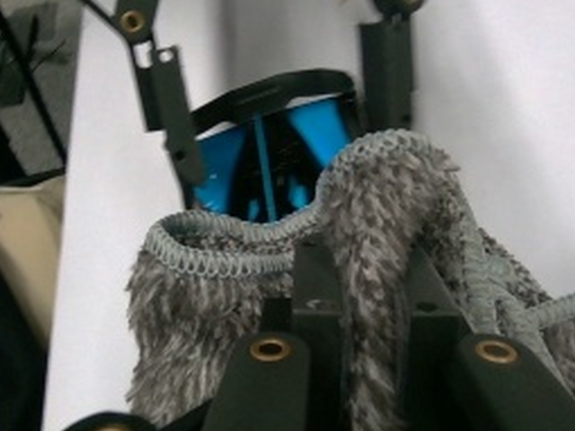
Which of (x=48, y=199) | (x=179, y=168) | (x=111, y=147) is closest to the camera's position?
(x=179, y=168)

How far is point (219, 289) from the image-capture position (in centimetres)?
9.2

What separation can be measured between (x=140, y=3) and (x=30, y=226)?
21.8 centimetres

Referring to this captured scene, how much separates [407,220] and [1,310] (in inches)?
9.86

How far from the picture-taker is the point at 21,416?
23.5 centimetres

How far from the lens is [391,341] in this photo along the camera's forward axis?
7.6 centimetres

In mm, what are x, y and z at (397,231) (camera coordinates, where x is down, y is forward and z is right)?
(3, 84, 19)

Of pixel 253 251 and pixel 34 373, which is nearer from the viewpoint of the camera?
pixel 253 251

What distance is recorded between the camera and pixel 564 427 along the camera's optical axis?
0.051 meters

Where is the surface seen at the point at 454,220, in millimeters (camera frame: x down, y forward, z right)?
(1, 91, 32)

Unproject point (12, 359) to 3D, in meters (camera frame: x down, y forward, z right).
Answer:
(0.073, 0.247, -0.138)

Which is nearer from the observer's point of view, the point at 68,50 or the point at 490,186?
the point at 490,186

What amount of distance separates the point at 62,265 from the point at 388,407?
153 mm

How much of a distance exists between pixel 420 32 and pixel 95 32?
156 mm

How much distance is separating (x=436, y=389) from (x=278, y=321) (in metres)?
0.028

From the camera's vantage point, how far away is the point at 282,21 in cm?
23.7

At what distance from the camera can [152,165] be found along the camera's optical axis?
0.671ft

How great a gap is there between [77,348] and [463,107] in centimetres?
17.4

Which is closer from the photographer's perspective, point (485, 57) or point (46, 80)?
point (485, 57)

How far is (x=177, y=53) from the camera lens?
0.443 ft

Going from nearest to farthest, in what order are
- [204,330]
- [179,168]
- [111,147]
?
1. [204,330]
2. [179,168]
3. [111,147]

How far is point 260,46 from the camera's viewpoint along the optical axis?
230mm

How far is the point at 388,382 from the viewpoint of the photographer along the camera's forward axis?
0.074 m
